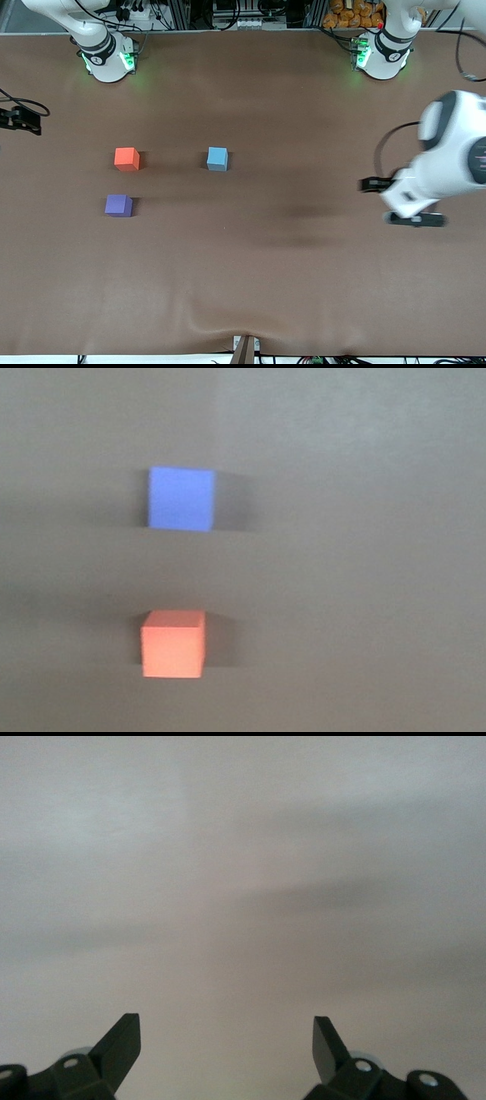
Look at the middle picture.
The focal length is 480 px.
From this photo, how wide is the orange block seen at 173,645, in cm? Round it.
Something like 7 centimetres.

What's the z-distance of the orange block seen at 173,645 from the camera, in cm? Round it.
52 centimetres, roughly.

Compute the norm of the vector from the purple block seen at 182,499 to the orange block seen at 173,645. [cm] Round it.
Roughly 16 centimetres in a straight line.

